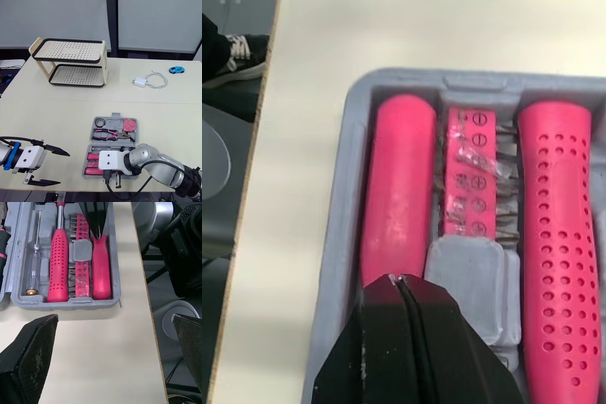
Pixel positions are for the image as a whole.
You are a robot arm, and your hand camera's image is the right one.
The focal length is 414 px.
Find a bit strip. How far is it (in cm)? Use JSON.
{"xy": [467, 173], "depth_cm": 12.5}
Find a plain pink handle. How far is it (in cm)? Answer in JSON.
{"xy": [396, 178], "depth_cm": 12.3}
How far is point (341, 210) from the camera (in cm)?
12.7
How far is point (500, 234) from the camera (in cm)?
12.2
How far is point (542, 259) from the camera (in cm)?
11.2
